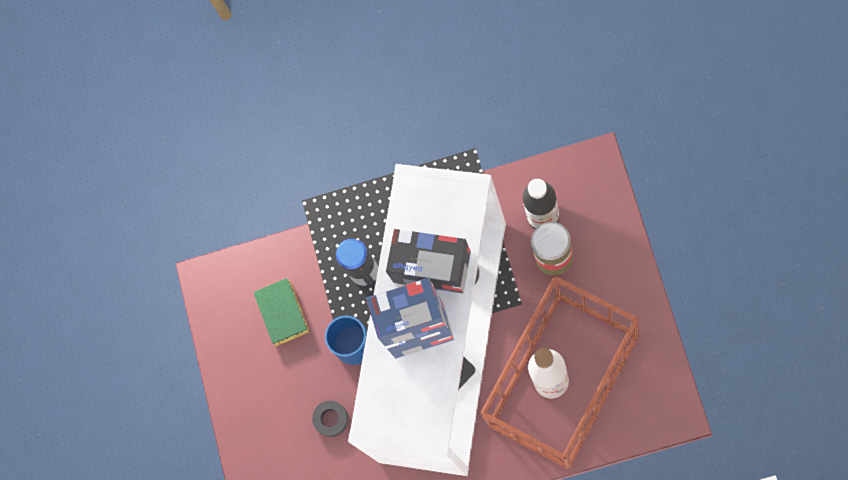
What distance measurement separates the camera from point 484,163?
3475mm

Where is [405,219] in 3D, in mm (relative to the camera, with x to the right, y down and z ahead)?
(-29, -33, 2393)

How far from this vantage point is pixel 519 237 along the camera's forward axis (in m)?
2.667

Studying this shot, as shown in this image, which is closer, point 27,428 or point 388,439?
point 388,439

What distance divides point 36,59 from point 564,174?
1603 mm

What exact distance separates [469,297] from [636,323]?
301 millimetres

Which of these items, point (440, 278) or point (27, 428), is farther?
point (27, 428)

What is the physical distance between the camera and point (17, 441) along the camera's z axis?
3.457 metres

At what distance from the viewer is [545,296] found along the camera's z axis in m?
2.489

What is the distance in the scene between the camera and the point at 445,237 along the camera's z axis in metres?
2.294

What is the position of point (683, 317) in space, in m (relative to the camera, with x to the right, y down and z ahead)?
(0.572, 0.171, 3.324)

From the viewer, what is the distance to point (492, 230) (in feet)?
8.725

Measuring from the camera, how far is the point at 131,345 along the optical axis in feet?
11.413

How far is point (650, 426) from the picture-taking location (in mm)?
2553

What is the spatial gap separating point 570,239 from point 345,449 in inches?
20.99

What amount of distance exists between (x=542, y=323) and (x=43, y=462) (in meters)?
1.400

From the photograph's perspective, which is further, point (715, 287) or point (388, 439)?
point (715, 287)
